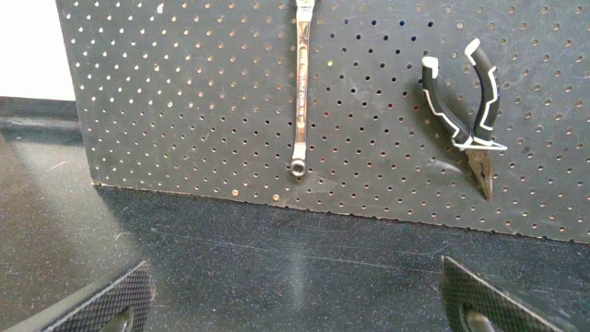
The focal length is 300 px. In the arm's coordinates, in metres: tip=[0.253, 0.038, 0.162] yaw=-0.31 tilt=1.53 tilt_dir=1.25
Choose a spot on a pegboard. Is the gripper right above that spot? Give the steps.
Pegboard: pixel (184, 110)
Spot straight below the gripper: below the picture
Gap right in the picture ~ -0.137 m
Gap up in the picture ~ 0.265 m
Picture right, in the arm's axes = (cos(yaw), sin(yaw)) = (cos(-0.31), sin(-0.31)) = (0.952, -0.305)
Picture up, in the arm's axes = (-sin(yaw), cos(yaw)) = (0.305, 0.952)
Move = gap right * picture right + gap up * picture up = -0.137 * (0.952, -0.305) + 0.265 * (0.305, 0.952) = (-0.050, 0.294) m
Target = tip + move = (0.253, 0.038) + (-0.050, 0.294) = (0.203, 0.332) m
Distance to move = sqrt((-0.050)**2 + 0.294**2) = 0.298 m
Lined up (within 0.02 m)? 0.298 >= 0.02, so no
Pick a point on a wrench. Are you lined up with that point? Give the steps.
Wrench: pixel (300, 88)
Spot straight below the gripper: below the picture
Gap right in the picture ~ -0.003 m
Gap up in the picture ~ 0.245 m
Picture right, in the arm's axes = (cos(yaw), sin(yaw)) = (cos(-0.31), sin(-0.31)) = (0.952, -0.305)
Picture up, in the arm's axes = (-sin(yaw), cos(yaw)) = (0.305, 0.952)
Move = gap right * picture right + gap up * picture up = -0.003 * (0.952, -0.305) + 0.245 * (0.305, 0.952) = (0.072, 0.234) m
Target = tip + move = (0.253, 0.038) + (0.072, 0.234) = (0.325, 0.272) m
Distance to move = sqrt(0.072**2 + 0.234**2) = 0.245 m
Lined up (within 0.02 m)? 0.245 >= 0.02, so no
